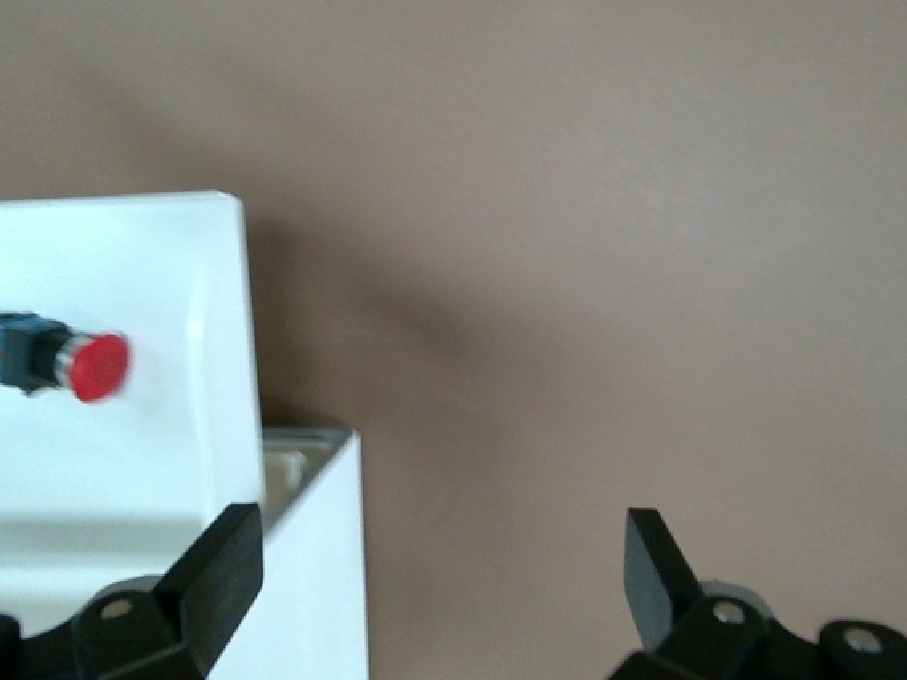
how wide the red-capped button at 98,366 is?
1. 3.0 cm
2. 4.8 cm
1

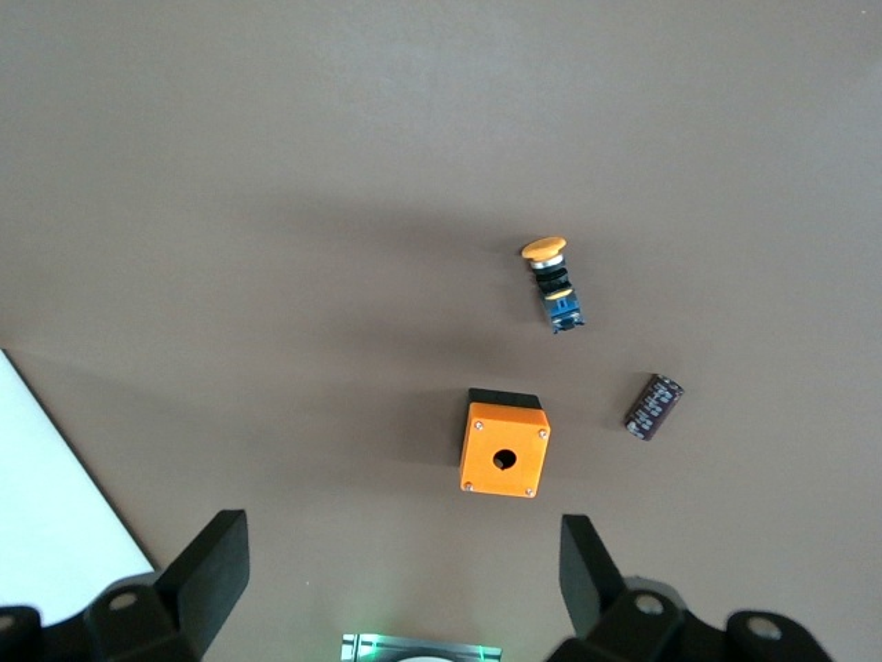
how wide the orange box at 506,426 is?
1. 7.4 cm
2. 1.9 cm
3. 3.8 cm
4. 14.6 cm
1

